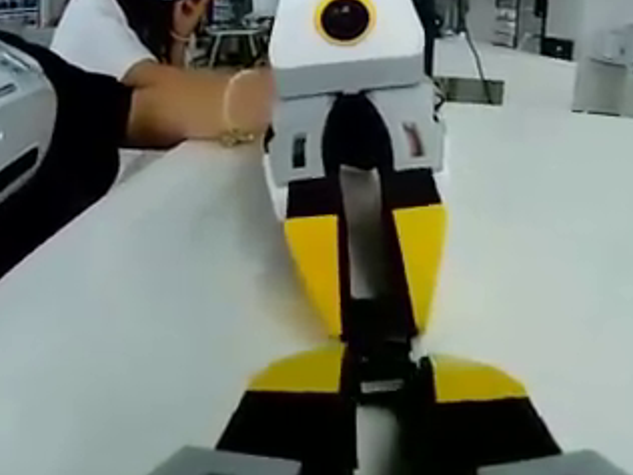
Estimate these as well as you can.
What depth would a depth sensor at the camera report for the white shirt near [103, 31]? Tell me briefly.
Roughly 58.1 centimeters.
What depth would a depth sensor at the camera report for the point at [457, 215]? Tell me briefly.
Roughly 24.3 centimeters.
What depth would a depth sensor at the camera report for the point at [565, 39]? Tell me briefly.
Roughly 384.0 centimeters.
What depth would a depth sensor at the camera report for the buckle near [379, 365]? Tell me briefly.
Roughly 12.8 centimeters.
What depth would a depth sensor at the camera report for the point at [391, 459]? Tell me briefly.
Roughly 10.6 centimeters.
What depth would a depth sensor at the camera report for the point at [171, 393]? Tell me briefly.
Roughly 13.3 centimeters.
Please report the distance between the lens and the point at [345, 307]. Tell me briefly.
Roughly 15.5 centimeters from the viewpoint.
How far does the camera sit from the point at [191, 199]? Tell me briefly.
Depth: 27.5 centimeters.
